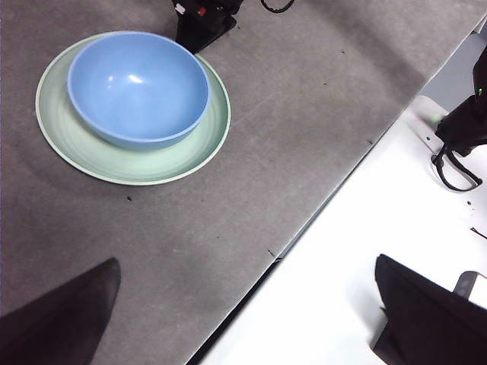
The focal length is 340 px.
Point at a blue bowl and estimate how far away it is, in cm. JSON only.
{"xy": [139, 89], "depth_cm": 40.4}
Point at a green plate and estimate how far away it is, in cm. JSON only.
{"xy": [105, 161], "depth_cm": 35.8}
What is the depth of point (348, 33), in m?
0.562
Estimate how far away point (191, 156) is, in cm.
38.6
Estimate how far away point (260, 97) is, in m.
0.456
